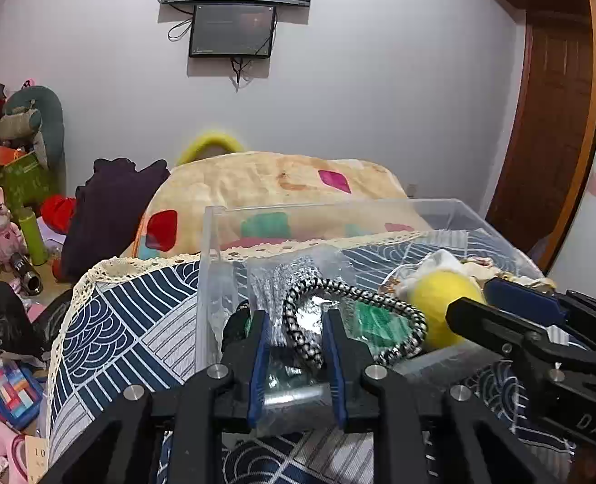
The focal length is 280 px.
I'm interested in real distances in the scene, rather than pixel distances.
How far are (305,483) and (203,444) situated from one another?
119mm

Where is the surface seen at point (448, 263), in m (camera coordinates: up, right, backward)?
(-0.014, 0.100, -0.168)

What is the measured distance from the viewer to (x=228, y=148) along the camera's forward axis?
139.8 centimetres

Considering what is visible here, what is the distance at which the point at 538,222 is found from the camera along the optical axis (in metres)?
1.471

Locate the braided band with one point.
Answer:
[359, 295]

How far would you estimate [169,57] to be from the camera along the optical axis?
107.1 cm

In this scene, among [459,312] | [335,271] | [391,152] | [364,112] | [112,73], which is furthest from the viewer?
[391,152]

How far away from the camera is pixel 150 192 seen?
0.613 meters

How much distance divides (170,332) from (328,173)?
659mm

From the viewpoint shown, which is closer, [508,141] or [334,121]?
[334,121]

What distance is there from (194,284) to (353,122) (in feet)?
4.921

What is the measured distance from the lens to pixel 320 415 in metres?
0.126

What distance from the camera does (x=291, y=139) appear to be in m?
1.474

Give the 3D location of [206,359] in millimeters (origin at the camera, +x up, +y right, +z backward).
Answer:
(-51, -40, -110)

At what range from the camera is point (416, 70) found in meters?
1.372

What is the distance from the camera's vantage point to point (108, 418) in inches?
2.01

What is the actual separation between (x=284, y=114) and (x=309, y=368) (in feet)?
4.842

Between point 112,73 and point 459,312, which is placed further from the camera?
point 112,73
